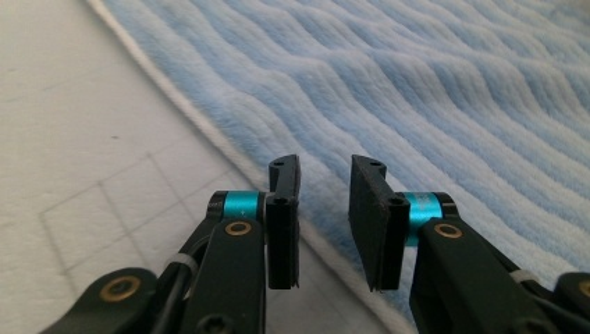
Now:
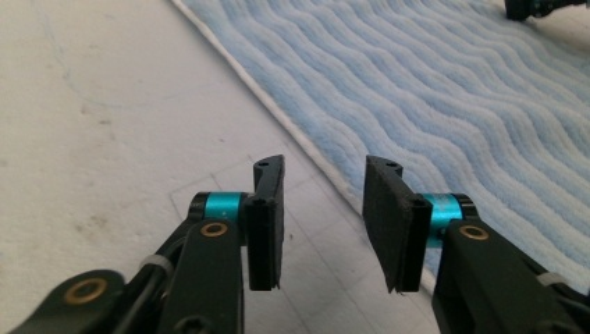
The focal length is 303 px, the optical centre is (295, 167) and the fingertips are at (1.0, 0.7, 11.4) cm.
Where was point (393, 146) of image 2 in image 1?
[317, 123]
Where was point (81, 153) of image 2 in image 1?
out of view
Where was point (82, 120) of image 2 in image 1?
out of view
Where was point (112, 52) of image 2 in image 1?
out of view
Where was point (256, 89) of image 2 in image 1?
[149, 69]
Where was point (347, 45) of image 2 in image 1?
[269, 3]
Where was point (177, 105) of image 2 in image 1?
[57, 97]
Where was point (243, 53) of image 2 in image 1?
[139, 24]
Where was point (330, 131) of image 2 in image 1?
[238, 110]
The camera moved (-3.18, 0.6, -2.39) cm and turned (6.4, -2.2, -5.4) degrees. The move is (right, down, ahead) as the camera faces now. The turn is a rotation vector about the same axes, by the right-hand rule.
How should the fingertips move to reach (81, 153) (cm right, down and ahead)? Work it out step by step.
Match in image 1: out of view, so can't triangulate
Depth: about 13.4 cm
Right of the camera = (x - centre x) * depth / focal length = (81 - 295) * 13.4 / 303 = -9.5 cm
Down from the camera = (y - centre y) * depth / focal length = (153 - 167) * 13.4 / 303 = -0.6 cm
From the fingertips = (right, down, depth) - fingertips = (-9.5, -0.6, 13.4) - (1.0, 0.7, 11.4) = (-10.5, -1.3, 2.0) cm
Between the fingers? no
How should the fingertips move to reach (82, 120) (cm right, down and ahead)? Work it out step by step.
Match in image 1: out of view, so can't triangulate
Depth: about 14.5 cm
Right of the camera = (x - centre x) * depth / focal length = (82 - 295) * 14.5 / 303 = -10.2 cm
Down from the camera = (y - centre y) * depth / focal length = (120 - 167) * 14.5 / 303 = -2.2 cm
From the fingertips = (right, down, depth) - fingertips = (-10.2, -2.2, 14.5) - (1.0, 0.7, 11.4) = (-11.2, -2.9, 3.1) cm
Between the fingers? no
